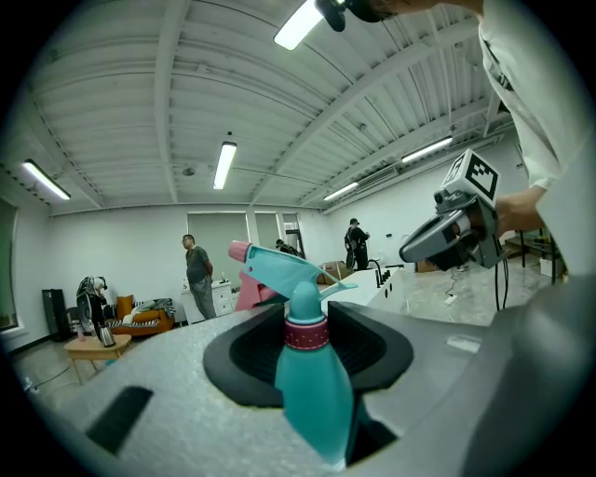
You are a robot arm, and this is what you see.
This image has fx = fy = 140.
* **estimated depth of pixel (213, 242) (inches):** 128.7
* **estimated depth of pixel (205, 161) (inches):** 78.7
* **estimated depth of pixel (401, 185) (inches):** 138.7
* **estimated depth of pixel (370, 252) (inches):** 179.9
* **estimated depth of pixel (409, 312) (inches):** 57.6
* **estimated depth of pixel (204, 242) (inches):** 122.7
